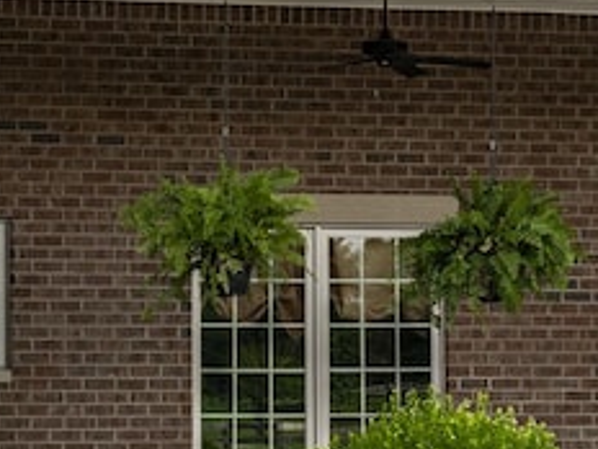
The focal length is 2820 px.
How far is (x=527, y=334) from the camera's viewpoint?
1657 cm

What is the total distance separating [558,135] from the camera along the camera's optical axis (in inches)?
654

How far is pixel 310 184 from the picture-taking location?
16.3m

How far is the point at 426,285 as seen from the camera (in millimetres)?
15102

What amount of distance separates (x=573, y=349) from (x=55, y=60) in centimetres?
349

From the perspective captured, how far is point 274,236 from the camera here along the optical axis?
47.0 ft

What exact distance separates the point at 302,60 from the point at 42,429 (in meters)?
2.60

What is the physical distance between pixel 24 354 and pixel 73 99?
1.47 m

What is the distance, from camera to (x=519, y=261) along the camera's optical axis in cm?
1462

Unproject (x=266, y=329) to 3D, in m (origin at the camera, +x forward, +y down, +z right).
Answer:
(16.45, 0.61, -0.19)

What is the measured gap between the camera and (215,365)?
16329 mm

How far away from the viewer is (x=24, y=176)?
1598 centimetres

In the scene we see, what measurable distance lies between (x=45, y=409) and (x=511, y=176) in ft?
10.0

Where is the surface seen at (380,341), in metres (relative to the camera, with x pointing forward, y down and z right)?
(16.61, 0.69, 0.48)

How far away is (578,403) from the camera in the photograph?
16.7 meters

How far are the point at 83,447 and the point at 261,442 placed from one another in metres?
1.08

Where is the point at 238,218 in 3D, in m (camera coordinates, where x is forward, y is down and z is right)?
(14.22, -0.03, -0.30)

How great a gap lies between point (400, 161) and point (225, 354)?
1517 mm
